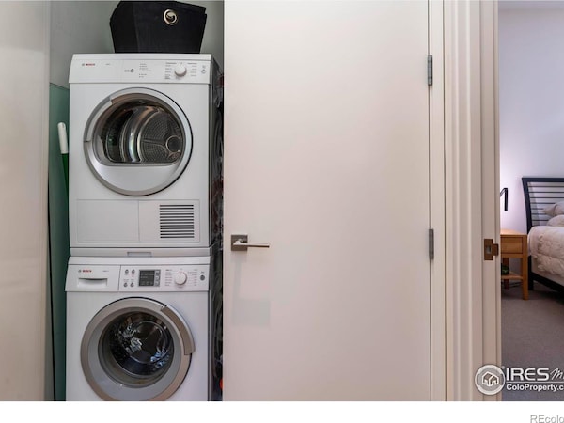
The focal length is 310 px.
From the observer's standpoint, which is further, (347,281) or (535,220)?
(535,220)

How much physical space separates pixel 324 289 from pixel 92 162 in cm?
118

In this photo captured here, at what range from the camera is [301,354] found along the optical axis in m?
1.31

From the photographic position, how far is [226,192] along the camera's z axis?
1.33 metres

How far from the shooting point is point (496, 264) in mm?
1137

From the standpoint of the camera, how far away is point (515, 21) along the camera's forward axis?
3510mm

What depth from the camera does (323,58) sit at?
1304 millimetres

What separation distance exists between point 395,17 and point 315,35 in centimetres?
34

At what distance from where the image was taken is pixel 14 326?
1.27 metres

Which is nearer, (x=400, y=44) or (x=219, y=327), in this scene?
(x=400, y=44)

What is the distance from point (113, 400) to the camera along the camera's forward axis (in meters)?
1.36

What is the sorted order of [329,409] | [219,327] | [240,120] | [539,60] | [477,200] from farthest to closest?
1. [539,60]
2. [219,327]
3. [240,120]
4. [477,200]
5. [329,409]

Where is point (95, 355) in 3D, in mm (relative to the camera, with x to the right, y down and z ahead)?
(-824, 639, 1383)

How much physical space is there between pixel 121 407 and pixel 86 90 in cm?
129

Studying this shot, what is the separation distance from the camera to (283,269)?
1.32 metres

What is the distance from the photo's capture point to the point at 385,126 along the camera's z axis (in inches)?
50.7

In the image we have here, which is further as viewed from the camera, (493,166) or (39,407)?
(493,166)

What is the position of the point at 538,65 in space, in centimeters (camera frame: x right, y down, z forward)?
(304, -173, 357)

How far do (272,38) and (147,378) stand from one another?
163 cm

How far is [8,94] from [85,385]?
1256 millimetres

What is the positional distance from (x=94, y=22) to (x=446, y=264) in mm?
2265

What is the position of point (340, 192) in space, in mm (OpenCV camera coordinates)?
(252, -82, 1305)

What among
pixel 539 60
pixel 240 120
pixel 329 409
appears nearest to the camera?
pixel 329 409
